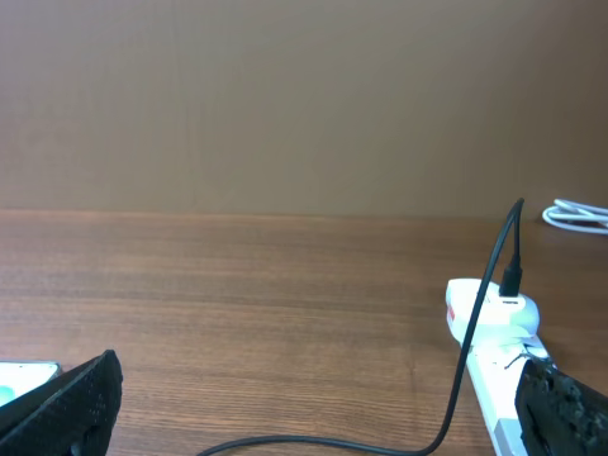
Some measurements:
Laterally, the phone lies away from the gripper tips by 25.5 cm to the left.
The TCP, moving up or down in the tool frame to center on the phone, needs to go 17.6 cm down.
